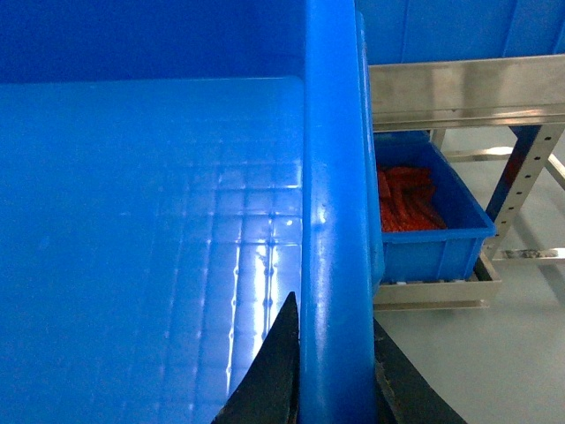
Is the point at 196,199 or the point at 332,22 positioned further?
the point at 196,199

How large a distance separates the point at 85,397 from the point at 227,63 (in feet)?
0.868

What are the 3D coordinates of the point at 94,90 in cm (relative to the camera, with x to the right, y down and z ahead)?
(-17.1, -11.3, 30.9)

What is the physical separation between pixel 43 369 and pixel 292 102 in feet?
0.853

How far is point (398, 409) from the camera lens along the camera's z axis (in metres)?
0.062

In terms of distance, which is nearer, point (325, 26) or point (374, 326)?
point (374, 326)

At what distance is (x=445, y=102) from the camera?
526 mm

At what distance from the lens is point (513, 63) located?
1.592 feet

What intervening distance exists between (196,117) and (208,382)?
202 millimetres

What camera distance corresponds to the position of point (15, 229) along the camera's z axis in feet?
0.865

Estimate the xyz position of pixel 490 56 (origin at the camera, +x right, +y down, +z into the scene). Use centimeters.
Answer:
(27.6, -22.2, 48.1)

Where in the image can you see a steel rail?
(468, 93)

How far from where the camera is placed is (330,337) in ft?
0.242

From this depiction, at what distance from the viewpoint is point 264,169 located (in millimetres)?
272

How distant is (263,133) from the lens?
11.18 inches

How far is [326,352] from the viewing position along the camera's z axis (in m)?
0.072

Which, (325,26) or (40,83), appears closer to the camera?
(325,26)

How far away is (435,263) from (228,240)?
763mm
